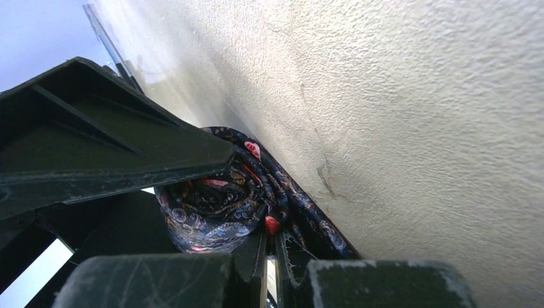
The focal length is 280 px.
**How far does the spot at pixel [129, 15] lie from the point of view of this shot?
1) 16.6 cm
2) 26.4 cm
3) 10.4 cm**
2)

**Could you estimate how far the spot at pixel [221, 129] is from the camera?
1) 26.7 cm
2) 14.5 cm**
2)

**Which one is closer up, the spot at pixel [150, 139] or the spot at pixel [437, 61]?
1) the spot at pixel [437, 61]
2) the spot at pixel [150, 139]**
1)

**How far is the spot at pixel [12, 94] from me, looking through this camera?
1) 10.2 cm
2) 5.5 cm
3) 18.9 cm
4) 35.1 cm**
1)

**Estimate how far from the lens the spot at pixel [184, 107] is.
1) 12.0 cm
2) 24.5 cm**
2)

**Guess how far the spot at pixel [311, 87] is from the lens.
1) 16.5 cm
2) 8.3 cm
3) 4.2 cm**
2)

